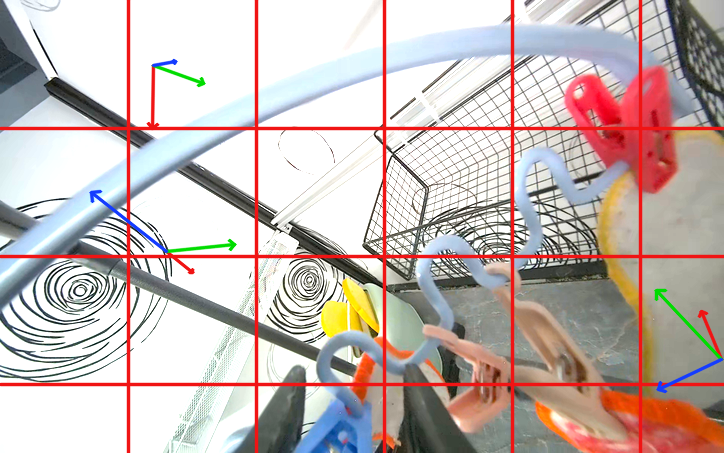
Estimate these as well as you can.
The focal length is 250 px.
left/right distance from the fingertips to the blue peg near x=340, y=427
Left by 6 mm.

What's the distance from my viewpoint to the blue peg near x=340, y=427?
92 mm.

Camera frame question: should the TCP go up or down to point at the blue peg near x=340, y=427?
Down.

